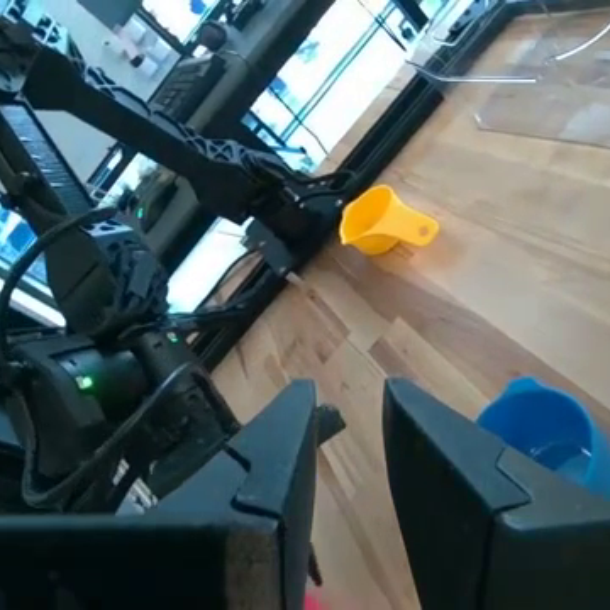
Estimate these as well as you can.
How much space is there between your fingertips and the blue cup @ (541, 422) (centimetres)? Estimated at 25.9 cm.
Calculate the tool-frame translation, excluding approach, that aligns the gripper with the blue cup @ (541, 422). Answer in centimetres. Move 13.2 cm right and 12.3 cm down.
